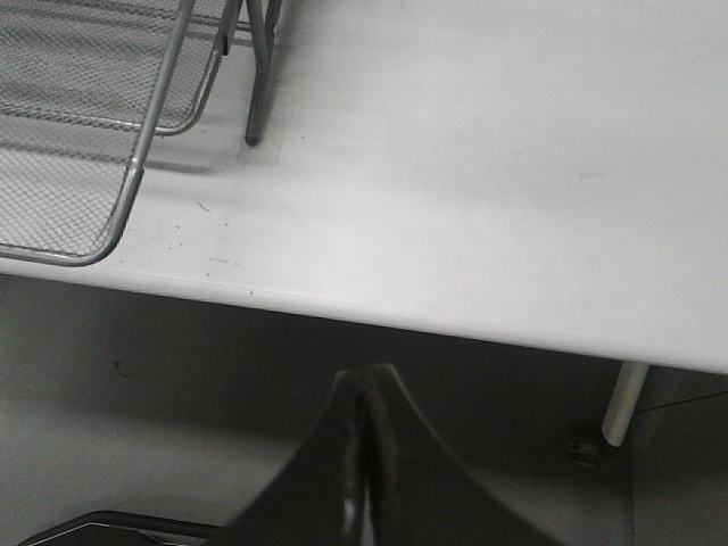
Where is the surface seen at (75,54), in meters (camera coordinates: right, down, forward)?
(-0.212, -0.153, 0.421)

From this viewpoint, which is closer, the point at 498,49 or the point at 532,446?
the point at 498,49

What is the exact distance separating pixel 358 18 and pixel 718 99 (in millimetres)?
281

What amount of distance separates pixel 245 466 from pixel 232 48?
788mm

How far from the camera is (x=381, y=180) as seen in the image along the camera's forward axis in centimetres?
39.6

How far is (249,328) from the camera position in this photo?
1088mm

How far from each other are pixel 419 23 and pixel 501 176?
147 millimetres

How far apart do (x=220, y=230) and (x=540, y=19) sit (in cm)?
30.1

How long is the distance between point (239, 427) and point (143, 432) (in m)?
0.172

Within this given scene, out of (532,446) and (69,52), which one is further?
(532,446)

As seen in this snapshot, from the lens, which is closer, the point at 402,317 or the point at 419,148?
the point at 402,317

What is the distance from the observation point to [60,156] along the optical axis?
398 millimetres

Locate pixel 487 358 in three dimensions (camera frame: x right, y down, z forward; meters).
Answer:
(0.241, 0.188, 1.066)

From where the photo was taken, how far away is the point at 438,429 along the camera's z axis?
1.024 meters

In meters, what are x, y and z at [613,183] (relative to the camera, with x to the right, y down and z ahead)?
(0.178, -0.054, 0.398)

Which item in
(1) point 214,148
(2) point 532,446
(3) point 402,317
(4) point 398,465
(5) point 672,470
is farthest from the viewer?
(2) point 532,446

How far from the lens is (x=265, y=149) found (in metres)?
0.403

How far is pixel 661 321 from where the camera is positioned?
1.190 feet

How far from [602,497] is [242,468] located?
0.629m

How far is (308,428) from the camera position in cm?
102.9

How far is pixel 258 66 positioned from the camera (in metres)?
0.408

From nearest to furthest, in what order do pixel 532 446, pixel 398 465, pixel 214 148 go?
pixel 398 465, pixel 214 148, pixel 532 446

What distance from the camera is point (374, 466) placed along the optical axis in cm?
8.6
